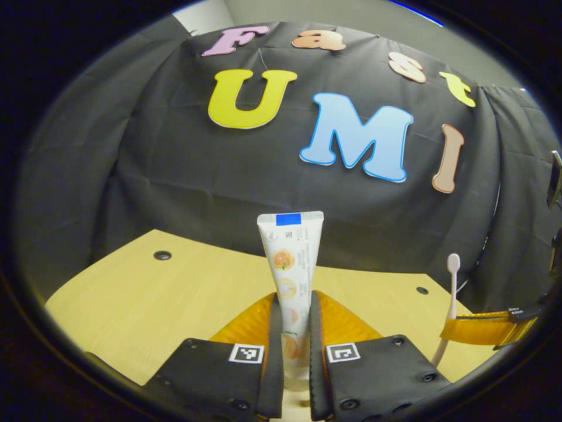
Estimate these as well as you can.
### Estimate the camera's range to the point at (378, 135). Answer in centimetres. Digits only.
56.6

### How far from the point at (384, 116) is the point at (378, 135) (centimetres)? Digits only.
9.8

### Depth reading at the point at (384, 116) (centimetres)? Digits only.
54.1

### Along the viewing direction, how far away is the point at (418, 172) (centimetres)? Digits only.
57.4

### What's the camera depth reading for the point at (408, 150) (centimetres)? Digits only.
56.2

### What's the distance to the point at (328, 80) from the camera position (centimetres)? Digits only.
54.0

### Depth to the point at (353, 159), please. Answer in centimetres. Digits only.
60.1

